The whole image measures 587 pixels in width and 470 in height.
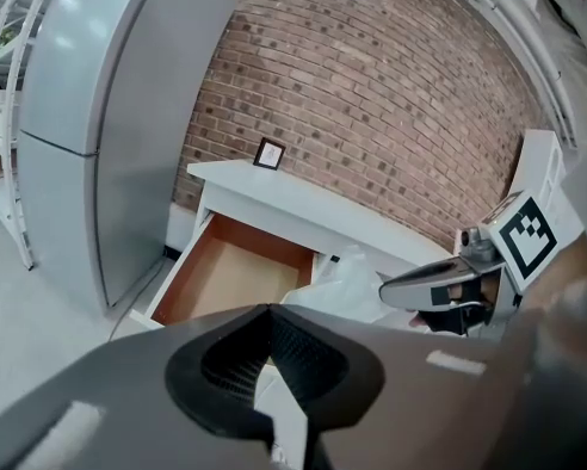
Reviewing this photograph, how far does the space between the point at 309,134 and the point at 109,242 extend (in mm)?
952

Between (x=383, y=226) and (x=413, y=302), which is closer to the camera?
(x=413, y=302)

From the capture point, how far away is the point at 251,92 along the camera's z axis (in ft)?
2.23

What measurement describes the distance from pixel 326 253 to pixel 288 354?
1.129ft

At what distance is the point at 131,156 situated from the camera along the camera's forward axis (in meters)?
0.41

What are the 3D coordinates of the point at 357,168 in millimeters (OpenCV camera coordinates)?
(334, -334, 873)

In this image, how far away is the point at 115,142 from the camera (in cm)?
31.3

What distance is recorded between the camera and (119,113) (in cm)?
28.1

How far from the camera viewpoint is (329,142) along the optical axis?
0.81m

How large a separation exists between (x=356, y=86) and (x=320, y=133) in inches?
11.90

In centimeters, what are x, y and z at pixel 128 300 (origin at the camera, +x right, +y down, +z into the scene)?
(-74.4, 32.1, 60.9)

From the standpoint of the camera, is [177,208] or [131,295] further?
[177,208]

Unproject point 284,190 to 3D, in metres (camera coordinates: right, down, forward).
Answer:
(-0.021, -0.111, 0.435)

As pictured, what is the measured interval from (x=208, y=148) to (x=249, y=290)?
0.74 meters

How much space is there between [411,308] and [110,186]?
2.367 feet

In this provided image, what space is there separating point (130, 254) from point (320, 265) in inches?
30.42

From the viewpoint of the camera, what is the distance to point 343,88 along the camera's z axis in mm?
698

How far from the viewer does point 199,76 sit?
1.782ft

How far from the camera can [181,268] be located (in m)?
0.32

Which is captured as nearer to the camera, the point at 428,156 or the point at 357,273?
the point at 357,273

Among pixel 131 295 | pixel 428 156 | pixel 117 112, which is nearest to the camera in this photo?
pixel 117 112

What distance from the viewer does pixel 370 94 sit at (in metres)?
0.71

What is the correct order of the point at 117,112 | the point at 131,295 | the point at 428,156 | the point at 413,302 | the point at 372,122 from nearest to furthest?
the point at 413,302 → the point at 117,112 → the point at 131,295 → the point at 372,122 → the point at 428,156
